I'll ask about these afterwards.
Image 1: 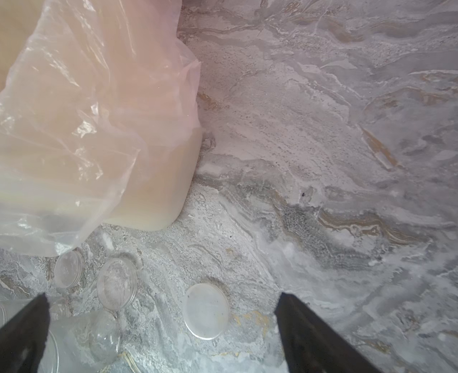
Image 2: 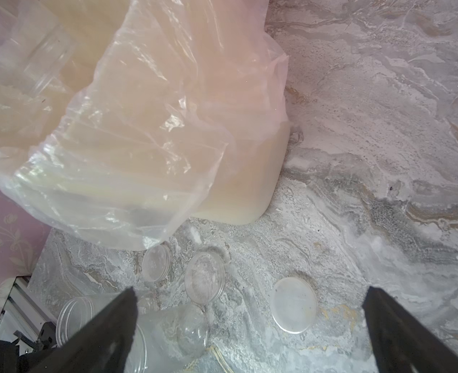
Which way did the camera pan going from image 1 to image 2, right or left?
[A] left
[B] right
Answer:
[A] left
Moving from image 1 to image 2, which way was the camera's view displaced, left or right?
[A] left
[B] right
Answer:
[A] left
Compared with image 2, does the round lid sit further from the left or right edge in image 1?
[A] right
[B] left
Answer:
[A] right
